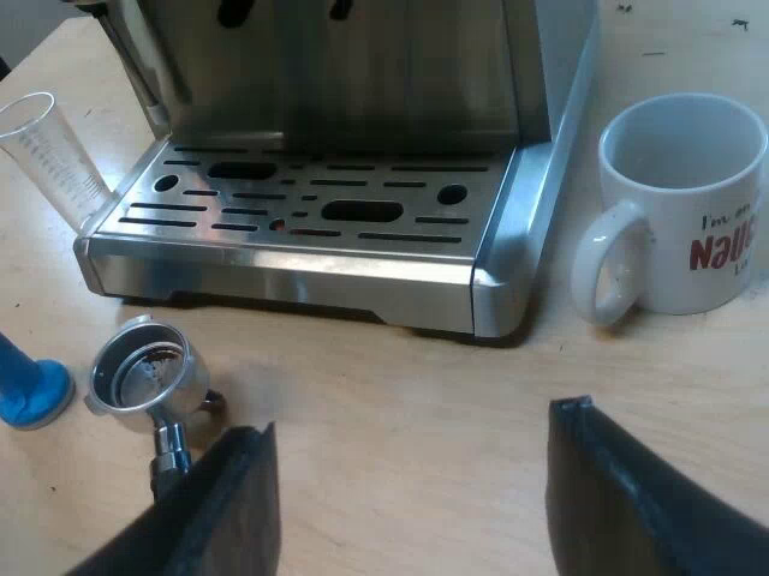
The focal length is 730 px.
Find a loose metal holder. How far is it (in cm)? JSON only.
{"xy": [142, 370], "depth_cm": 43.3}
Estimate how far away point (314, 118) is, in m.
0.523
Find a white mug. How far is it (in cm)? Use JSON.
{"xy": [685, 204], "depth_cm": 35.8}
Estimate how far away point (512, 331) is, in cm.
44.3
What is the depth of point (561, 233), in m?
0.487
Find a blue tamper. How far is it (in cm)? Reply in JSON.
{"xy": [30, 391], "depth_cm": 47.9}
